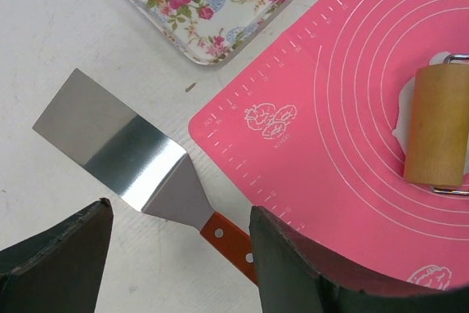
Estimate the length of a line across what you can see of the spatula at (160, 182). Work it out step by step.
Physical size ≈ 6.8 cm
Endpoints: (139, 210), (184, 151)
Size in pixels = sqrt((184 - 139)^2 + (210 - 151)^2) = 74 px
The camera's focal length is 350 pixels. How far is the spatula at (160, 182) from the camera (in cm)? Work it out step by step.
Depth = focal length * physical size / size in pixels = 350 * 6.8 / 74 = 32.2 cm
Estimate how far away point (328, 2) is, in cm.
31.7
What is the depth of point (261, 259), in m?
0.125
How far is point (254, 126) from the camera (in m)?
0.320
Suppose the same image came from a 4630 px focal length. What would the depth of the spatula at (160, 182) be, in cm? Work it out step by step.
Depth = focal length * physical size / size in pixels = 4630 * 6.8 / 74 = 425.5 cm
